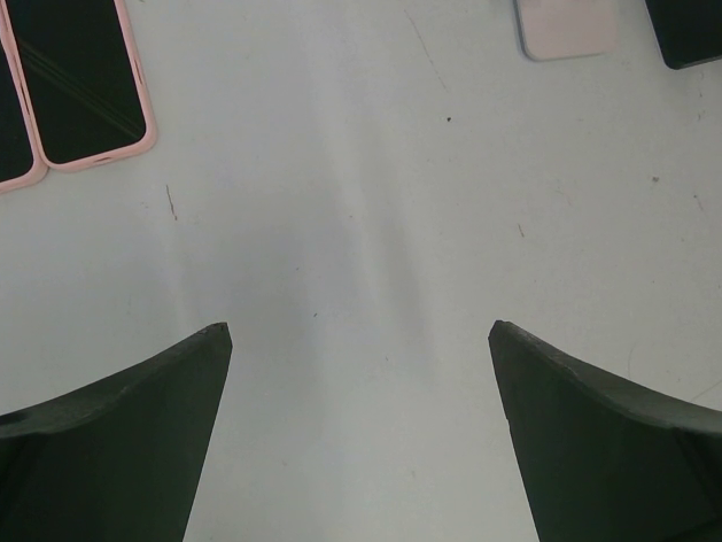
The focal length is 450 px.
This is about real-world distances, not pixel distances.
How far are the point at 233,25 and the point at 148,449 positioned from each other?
30.4cm

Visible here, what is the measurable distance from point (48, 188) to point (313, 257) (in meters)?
0.183

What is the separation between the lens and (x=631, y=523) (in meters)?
0.073

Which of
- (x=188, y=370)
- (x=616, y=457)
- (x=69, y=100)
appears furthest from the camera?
(x=69, y=100)

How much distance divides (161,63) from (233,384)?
0.734 ft

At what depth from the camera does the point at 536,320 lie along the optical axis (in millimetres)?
304

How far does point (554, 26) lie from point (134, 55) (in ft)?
0.954

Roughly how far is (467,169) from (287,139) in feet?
0.413

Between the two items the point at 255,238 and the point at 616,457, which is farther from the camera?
the point at 255,238

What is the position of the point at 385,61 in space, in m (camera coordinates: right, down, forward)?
(0.017, -0.147, 0.314)

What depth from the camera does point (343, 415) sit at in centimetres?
29.6

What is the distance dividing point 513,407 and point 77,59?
339 millimetres

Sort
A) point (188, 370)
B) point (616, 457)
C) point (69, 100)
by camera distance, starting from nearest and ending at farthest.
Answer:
point (616, 457)
point (188, 370)
point (69, 100)

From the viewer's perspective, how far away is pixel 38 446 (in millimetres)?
64

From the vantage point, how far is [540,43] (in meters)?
0.314

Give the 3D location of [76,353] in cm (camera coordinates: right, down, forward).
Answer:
(-18.6, 5.4, 29.3)

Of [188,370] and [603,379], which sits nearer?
[603,379]

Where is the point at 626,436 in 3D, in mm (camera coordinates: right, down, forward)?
(44, 28, 73)

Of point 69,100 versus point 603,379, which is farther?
point 69,100

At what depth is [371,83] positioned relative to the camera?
12.30 inches

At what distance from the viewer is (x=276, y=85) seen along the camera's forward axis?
0.310 metres

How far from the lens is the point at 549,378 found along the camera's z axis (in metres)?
0.104

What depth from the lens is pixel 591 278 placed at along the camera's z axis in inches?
12.09
